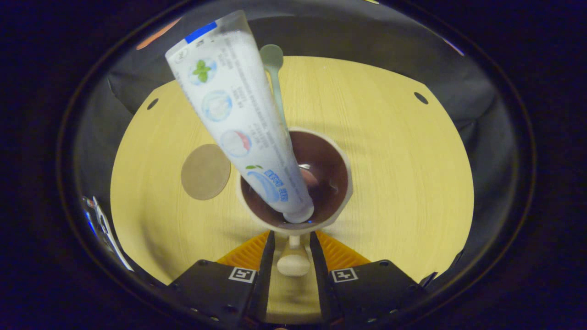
[request] Estimate the distance that separates the spot at pixel [344, 149] and the spot at pixel [395, 154]. [centimetres] A rough figure will do. Just the number.
[reply] 10
[request] Distance, the spot at pixel [396, 127] to the spot at pixel [195, 185]? [centimetres] A rough figure will do. Just the number.
[reply] 37
[request] What's the z-distance of the spot at pixel [184, 204] from the camera? [centimetres] A rough figure will do. Just the number.
[reply] 19
[request] From the camera, how far is the spot at pixel [344, 149]? [centimetres] A rough figure will do. Just the number.
[reply] 21
